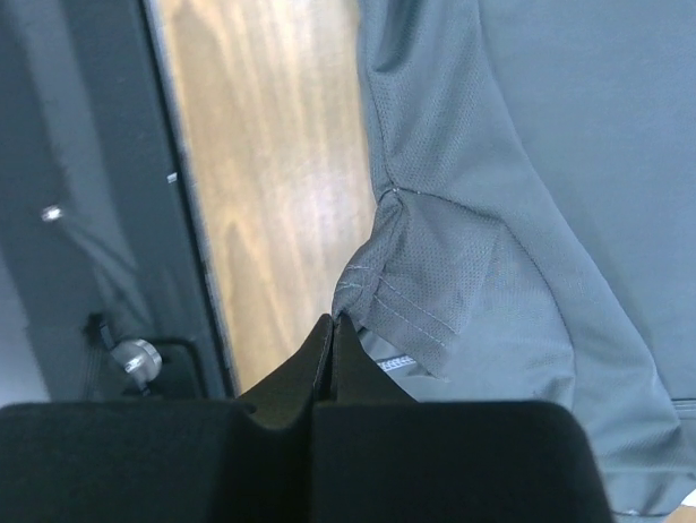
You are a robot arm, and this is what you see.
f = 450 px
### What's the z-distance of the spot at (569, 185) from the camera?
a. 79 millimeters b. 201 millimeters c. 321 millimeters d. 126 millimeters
b. 201 millimeters

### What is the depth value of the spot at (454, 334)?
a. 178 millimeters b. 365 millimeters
a. 178 millimeters

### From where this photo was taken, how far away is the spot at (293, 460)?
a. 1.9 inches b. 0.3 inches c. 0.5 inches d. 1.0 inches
a. 1.9 inches

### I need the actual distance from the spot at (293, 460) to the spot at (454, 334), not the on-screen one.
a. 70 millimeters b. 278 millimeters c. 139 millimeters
c. 139 millimeters

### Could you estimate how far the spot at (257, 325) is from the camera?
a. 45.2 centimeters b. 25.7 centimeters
b. 25.7 centimeters

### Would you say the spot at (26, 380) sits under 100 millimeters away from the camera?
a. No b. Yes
a. No

